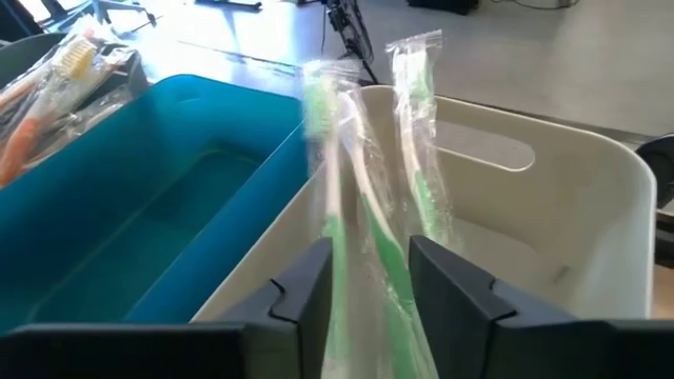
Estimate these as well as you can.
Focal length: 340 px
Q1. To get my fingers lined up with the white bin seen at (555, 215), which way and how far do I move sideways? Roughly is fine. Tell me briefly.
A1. Best guess: 4 inches right.

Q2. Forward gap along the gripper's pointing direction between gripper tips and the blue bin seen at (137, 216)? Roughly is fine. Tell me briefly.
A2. Approximately 5 inches.

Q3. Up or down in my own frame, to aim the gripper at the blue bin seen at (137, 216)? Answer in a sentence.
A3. Go down.

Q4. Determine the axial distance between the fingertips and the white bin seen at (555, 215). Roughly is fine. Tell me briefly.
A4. 2 inches more.

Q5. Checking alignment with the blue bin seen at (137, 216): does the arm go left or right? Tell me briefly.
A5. Left, judging by the image.

